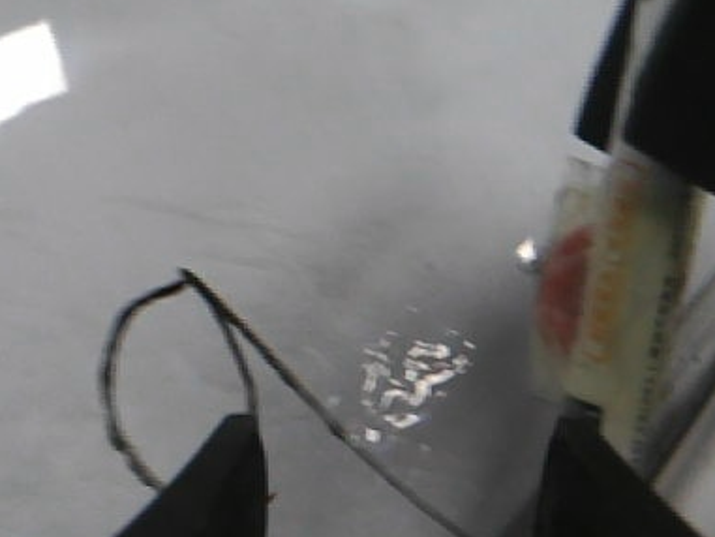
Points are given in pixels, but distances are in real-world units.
d(the point at (106, 306), the point at (186, 477))	139 mm
the point at (250, 113) depth	270 mm
closest between the point at (336, 258) and the point at (106, 306)	The point at (106, 306)
the point at (353, 241) range from camera	267 mm
the point at (426, 263) range from camera	276 mm
excess range of the point at (278, 173) relative to the point at (186, 477)	170 mm
true distance the point at (250, 113) to the point at (353, 241)	48 mm
